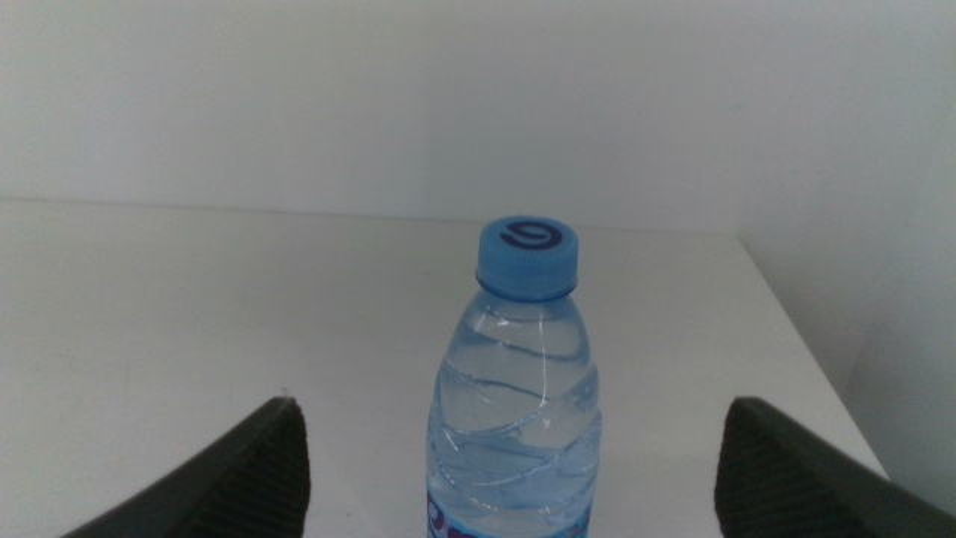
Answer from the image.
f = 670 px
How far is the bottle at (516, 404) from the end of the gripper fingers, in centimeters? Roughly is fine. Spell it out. Ten centimetres
